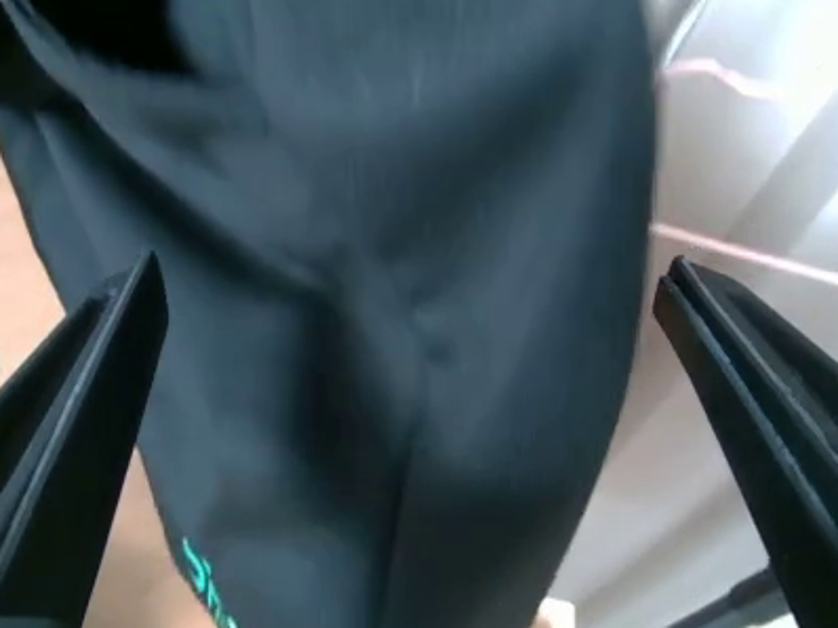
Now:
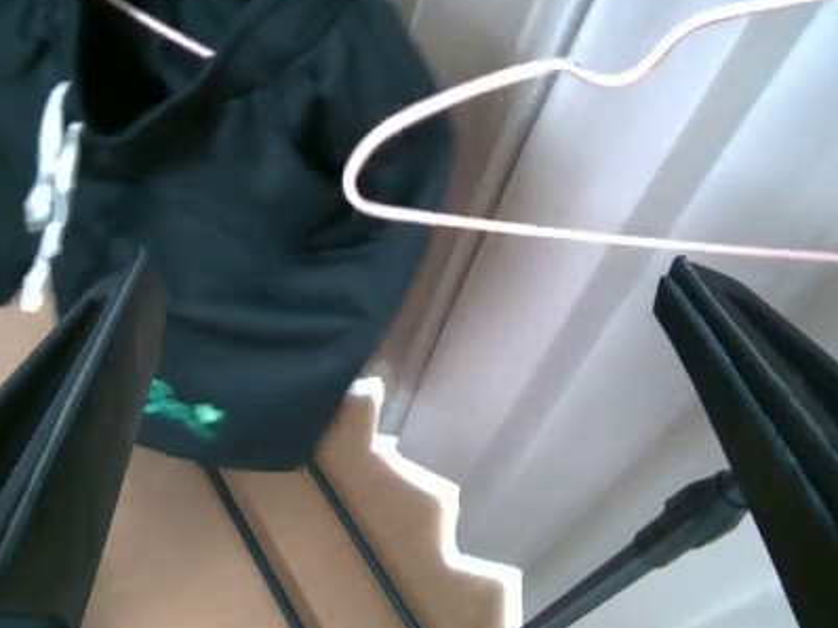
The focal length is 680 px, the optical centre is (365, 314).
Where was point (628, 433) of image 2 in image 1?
[702, 474]
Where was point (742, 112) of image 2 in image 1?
out of view
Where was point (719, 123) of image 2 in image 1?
[826, 165]
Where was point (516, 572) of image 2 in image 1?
[571, 606]
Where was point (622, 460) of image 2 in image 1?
[693, 502]
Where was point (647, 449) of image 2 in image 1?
[722, 493]
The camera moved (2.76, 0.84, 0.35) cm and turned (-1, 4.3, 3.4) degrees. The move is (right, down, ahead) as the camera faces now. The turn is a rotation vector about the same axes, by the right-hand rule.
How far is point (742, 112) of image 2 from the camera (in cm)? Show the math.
Match in image 1: out of view, so can't triangulate
Depth by eye ≈ 54.4 cm
